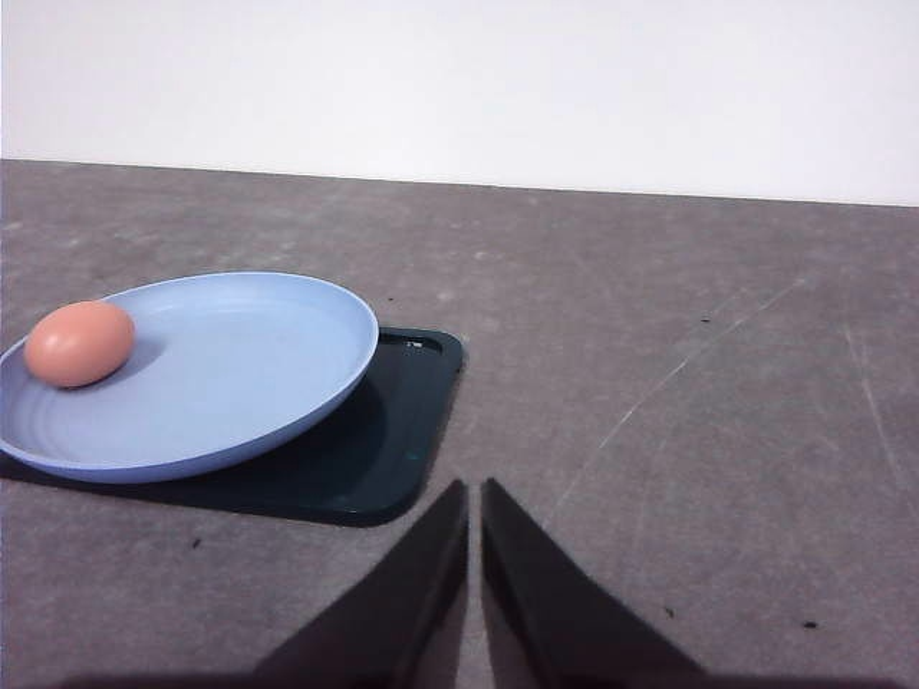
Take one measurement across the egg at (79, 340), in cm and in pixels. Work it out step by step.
True span ~ 4.6 cm
Edge pixels: (79, 302), (79, 385)
Span in pixels = 385 - 302 = 83 px
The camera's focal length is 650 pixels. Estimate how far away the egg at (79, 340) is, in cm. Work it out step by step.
Distance = focal length * true span / span in pixels = 650 * 4.6 / 83 = 36.0 cm
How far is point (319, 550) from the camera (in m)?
0.277
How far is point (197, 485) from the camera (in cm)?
29.9
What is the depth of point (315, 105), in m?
0.707
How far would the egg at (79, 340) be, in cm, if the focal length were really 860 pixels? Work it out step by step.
Distance = focal length * true span / span in pixels = 860 * 4.6 / 83 = 47.7 cm
